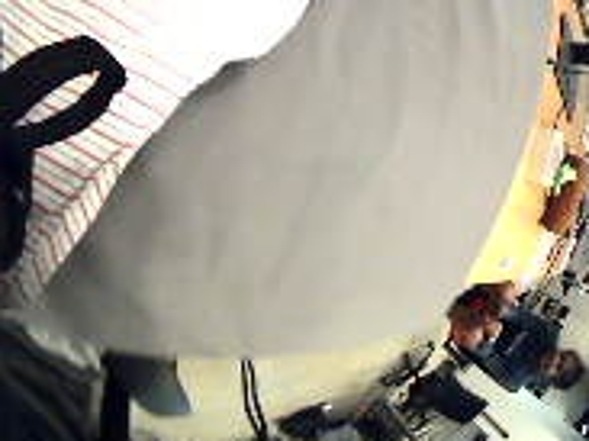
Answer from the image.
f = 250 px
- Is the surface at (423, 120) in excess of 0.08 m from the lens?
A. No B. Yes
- B.
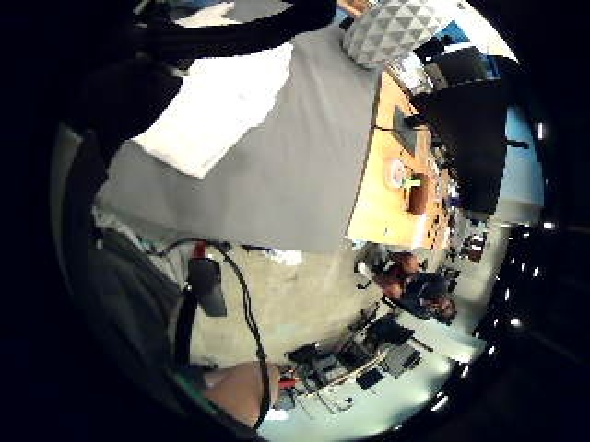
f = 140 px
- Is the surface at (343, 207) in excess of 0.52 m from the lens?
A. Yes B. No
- B.
